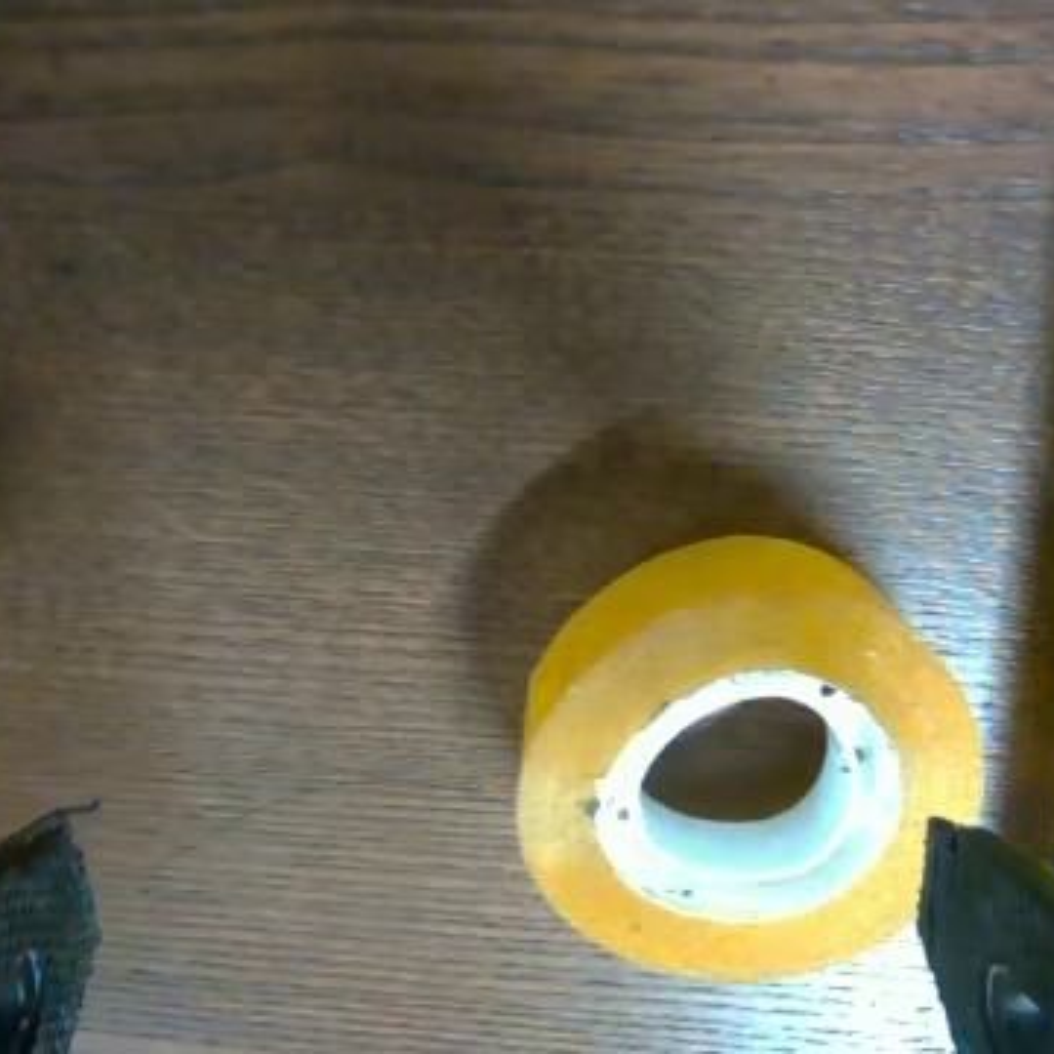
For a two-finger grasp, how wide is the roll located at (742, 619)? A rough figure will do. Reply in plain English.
The breadth of the roll located at (742, 619) is about 6 cm.
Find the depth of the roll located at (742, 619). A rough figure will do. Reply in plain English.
The roll located at (742, 619) has a depth from the camera of 11 cm.
